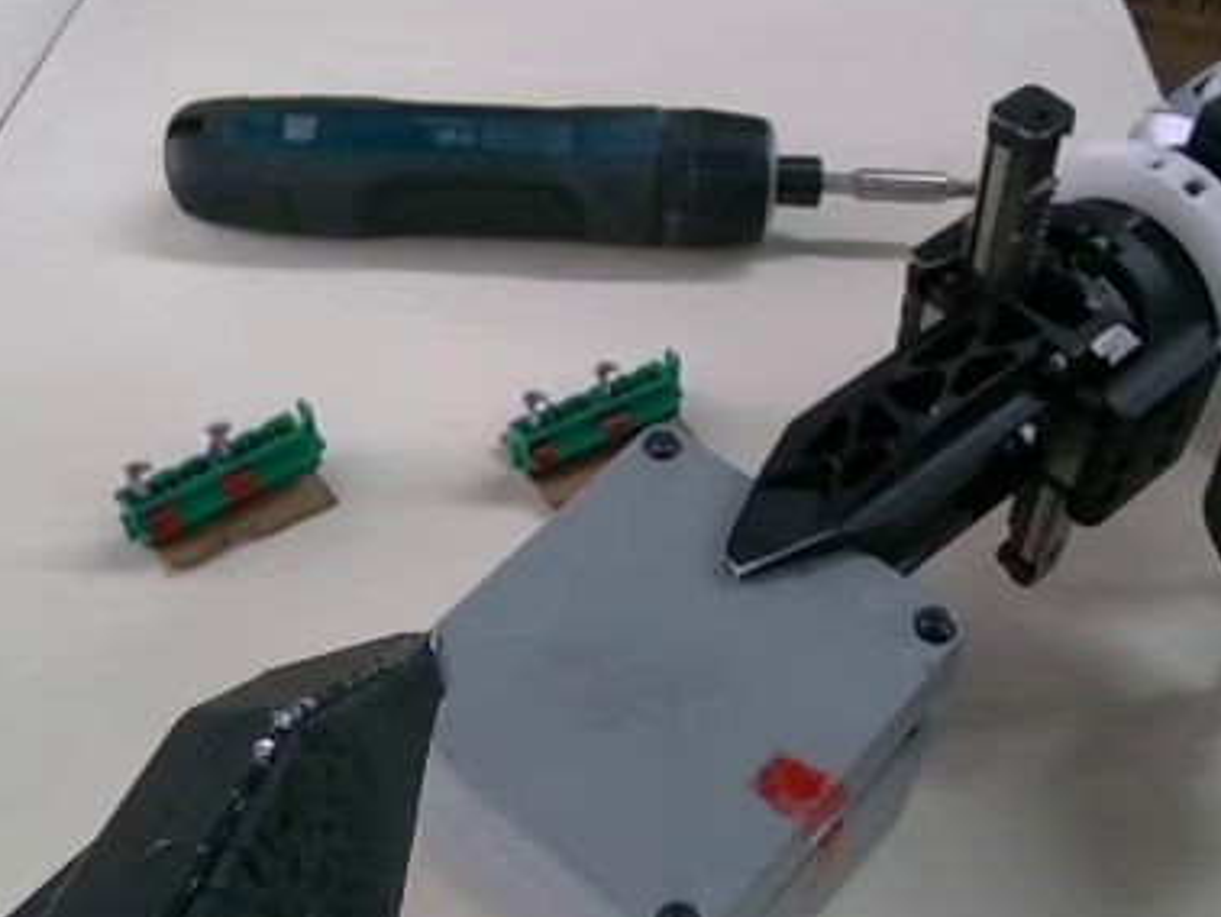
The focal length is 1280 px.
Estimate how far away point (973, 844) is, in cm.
27.0
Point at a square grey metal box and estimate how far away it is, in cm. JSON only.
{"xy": [676, 747], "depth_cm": 20.0}
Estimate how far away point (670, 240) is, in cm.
37.6
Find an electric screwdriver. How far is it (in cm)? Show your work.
Pixel: (272, 166)
Opposite edges: (567, 240), (571, 108)
Span in the image = √((571 − 567)² + (240 − 108)²) = 132 px
True span ≈ 3.7 cm
Depth = focal length × true span / span in the image = 1280 × 3.7 / 132 = 35.9 cm
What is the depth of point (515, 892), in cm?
22.3
